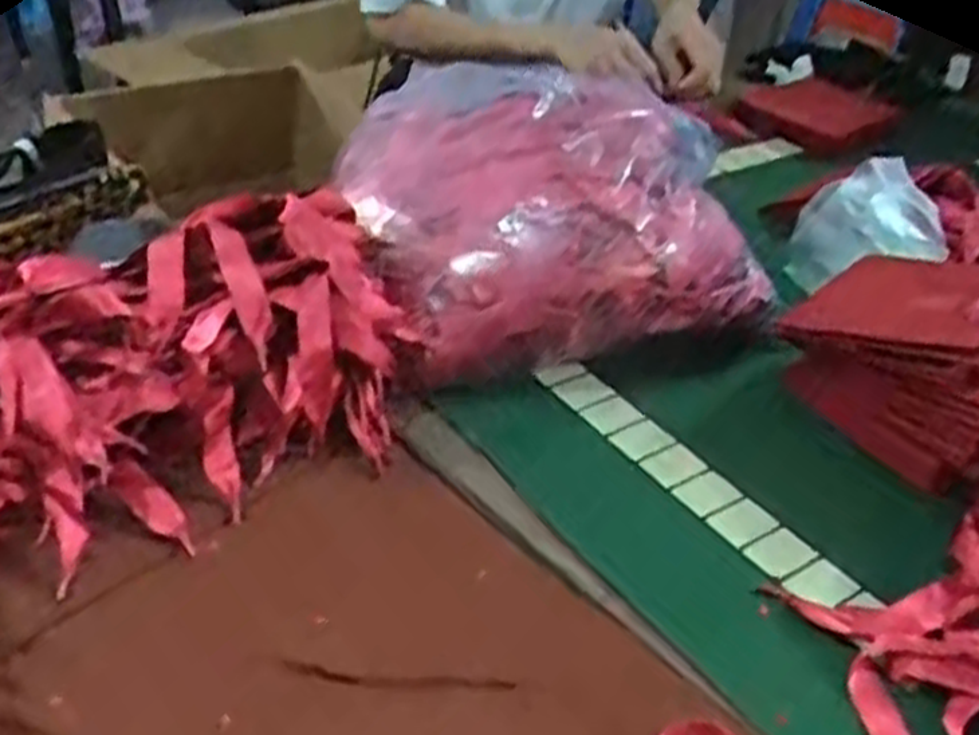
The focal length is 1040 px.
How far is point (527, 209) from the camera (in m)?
0.734
